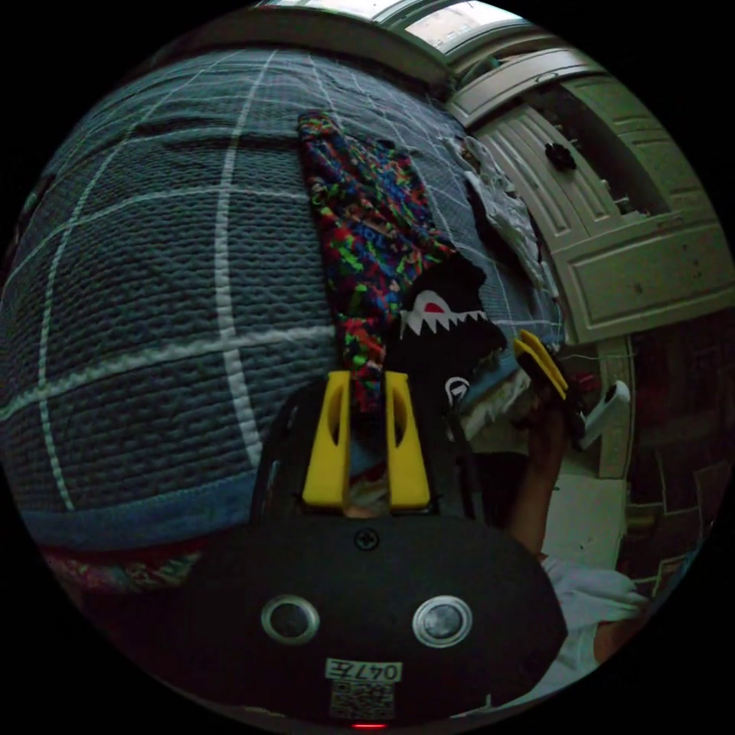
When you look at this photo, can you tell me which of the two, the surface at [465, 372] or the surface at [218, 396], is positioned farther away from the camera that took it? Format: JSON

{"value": "surface at [465, 372]"}

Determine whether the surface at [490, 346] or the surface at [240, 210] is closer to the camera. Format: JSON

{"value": "surface at [240, 210]"}

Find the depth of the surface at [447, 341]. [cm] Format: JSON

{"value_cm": 26}

